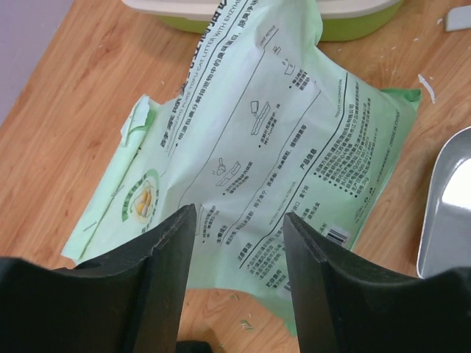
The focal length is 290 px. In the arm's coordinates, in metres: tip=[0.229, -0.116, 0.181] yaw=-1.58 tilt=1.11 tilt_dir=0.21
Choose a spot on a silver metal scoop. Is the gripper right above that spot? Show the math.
Silver metal scoop: at (445, 242)
Going straight down, the gripper lands at: (277, 221)
Error right in the image ~ 0.122 m
Error up in the image ~ -0.013 m
Image right, in the arm's axes = (cos(yaw), sin(yaw)) = (cos(-1.58), sin(-1.58)) = (-0.009, -1.000)
Image up, in the arm's axes = (-sin(yaw), cos(yaw)) = (1.000, -0.009)
Move = error right * image right + error up * image up = 0.122 * (-0.009, -1.000) + (-0.013) * (1.000, -0.009) = (-0.014, -0.122) m
Goal = tip + move = (0.229, -0.116) + (-0.014, -0.122) = (0.215, -0.238) m
Length of the move = sqrt((-0.014)**2 + (-0.122)**2) = 0.123 m
Lined up (within 0.02 m)? 0.123 >= 0.02, so no
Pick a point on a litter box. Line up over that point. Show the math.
Litter box: at (349, 20)
Going straight down, the gripper lands at: (277, 221)
Error right in the image ~ 0.057 m
Error up in the image ~ 0.185 m
Image right, in the arm's axes = (cos(yaw), sin(yaw)) = (cos(-1.58), sin(-1.58)) = (-0.009, -1.000)
Image up, in the arm's axes = (-sin(yaw), cos(yaw)) = (1.000, -0.009)
Move = error right * image right + error up * image up = 0.057 * (-0.009, -1.000) + 0.185 * (1.000, -0.009) = (0.184, -0.059) m
Goal = tip + move = (0.229, -0.116) + (0.184, -0.059) = (0.413, -0.175) m
Length of the move = sqrt(0.184**2 + (-0.059)**2) = 0.193 m
Lined up to begin with (within 0.02 m)? 0.193 >= 0.02, so no
